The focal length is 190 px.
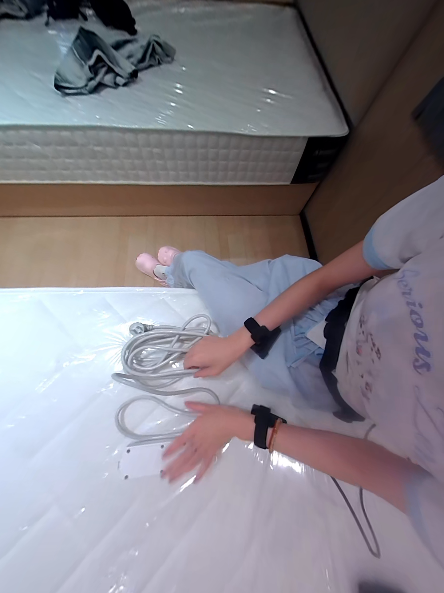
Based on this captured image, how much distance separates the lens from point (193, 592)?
0.33 metres

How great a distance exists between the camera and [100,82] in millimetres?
755

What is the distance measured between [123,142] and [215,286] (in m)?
0.78

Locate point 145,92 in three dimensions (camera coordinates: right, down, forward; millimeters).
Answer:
(-318, -848, 784)

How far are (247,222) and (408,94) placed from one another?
740 mm

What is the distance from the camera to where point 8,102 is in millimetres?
726

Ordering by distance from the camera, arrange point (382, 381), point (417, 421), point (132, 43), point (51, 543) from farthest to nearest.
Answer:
point (132, 43) → point (51, 543) → point (382, 381) → point (417, 421)

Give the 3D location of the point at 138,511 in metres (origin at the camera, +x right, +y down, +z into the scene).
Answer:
(-0.158, 0.407, 0.358)

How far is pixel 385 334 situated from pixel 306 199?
3.586ft

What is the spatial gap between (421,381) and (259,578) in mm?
489

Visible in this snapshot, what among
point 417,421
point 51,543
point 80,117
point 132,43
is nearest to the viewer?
point 417,421

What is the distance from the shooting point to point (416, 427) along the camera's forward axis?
0.18 meters

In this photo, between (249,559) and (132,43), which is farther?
(132,43)

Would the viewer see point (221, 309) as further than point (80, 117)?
No

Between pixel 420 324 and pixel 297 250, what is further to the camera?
pixel 297 250

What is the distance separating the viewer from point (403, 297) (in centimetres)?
21.3

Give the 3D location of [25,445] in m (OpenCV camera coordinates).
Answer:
(-0.397, 0.300, 0.382)

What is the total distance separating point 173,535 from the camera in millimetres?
349

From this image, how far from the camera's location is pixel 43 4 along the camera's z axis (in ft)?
3.10

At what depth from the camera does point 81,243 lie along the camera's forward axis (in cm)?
104.5

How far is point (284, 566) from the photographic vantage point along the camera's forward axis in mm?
364

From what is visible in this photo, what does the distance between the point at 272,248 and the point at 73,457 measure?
1.18 metres

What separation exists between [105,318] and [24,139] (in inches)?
34.22
